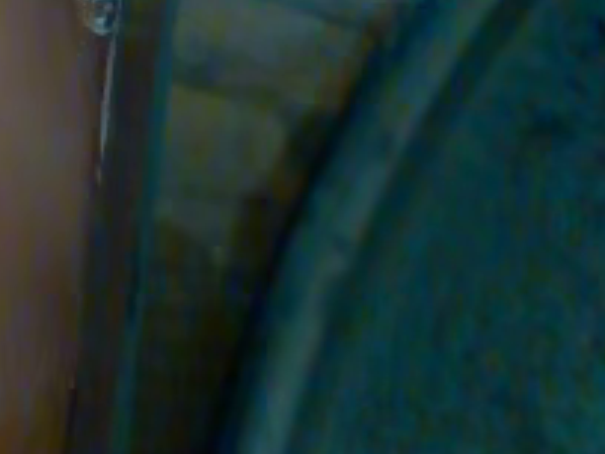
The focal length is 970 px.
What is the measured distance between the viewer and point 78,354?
0.406 ft

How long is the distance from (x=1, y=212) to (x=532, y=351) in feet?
0.235

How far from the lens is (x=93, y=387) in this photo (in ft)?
0.403

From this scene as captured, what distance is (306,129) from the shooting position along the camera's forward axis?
5.30 inches

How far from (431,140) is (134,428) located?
0.052 metres

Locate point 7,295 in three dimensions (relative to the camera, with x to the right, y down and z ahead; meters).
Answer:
(-0.039, 0.009, 0.123)

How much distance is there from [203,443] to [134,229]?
0.096 ft

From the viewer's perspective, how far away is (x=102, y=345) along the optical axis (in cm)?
12.4

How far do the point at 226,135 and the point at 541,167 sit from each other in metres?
0.041

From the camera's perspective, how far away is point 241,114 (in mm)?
133

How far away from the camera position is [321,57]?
136 millimetres

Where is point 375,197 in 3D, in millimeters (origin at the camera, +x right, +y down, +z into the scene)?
(8, -3, 116)

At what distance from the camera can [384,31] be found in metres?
0.138

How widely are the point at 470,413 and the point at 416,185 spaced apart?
31mm

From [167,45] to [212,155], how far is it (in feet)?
0.053

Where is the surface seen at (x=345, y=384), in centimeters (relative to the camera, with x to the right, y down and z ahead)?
(0.5, 2.0, 12.4)

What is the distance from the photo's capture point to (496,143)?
133 millimetres

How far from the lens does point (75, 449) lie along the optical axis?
0.122 meters
